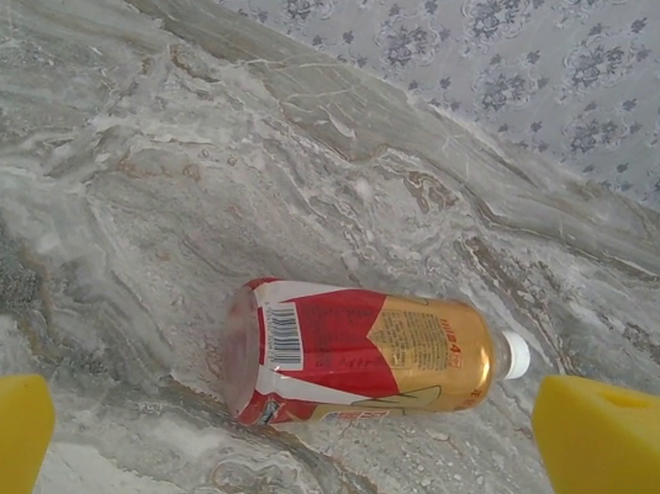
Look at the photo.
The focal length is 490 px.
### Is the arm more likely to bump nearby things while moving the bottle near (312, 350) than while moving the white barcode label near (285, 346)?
yes

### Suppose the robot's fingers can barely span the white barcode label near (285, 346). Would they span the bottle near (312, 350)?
no

